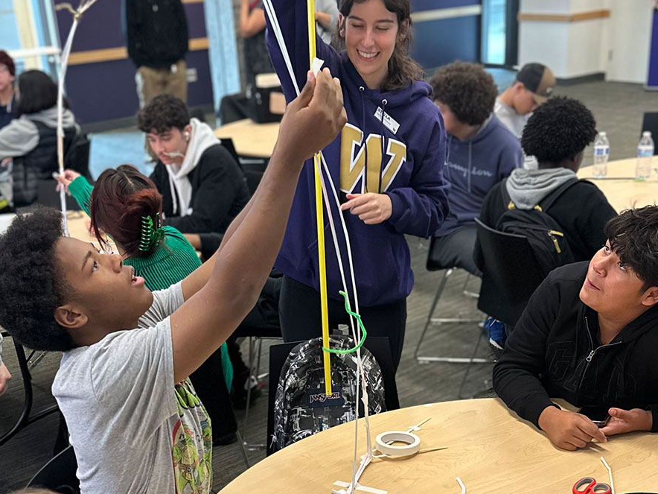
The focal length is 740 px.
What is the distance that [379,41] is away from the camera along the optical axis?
183 cm

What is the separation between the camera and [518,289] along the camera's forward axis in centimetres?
273

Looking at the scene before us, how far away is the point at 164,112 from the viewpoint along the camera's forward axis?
319cm

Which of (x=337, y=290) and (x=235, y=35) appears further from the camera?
(x=235, y=35)

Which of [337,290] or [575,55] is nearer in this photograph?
[337,290]

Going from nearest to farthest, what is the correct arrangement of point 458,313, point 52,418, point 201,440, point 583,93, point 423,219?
point 201,440 → point 423,219 → point 52,418 → point 458,313 → point 583,93

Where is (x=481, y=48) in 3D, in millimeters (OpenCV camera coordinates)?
(2444, -3175, 11664)

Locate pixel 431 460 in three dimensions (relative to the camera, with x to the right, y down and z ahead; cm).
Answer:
(22, 46, 158)

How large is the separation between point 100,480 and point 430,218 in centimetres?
109

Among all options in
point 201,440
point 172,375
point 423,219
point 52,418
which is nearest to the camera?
point 172,375

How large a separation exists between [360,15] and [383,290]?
2.33 feet

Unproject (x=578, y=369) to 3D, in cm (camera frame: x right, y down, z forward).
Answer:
(60, 29, 177)

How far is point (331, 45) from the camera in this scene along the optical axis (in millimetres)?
2045

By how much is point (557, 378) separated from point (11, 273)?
1.26m

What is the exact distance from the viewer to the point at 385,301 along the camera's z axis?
6.57ft

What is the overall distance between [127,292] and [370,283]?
0.77 m

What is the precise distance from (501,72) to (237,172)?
8393mm

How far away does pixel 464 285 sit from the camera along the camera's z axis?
454 centimetres

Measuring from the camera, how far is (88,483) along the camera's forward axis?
1.29m

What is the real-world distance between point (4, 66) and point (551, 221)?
11.6ft

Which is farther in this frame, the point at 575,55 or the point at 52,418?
the point at 575,55

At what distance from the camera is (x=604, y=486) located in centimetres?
147

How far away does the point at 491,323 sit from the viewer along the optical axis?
3.16 metres
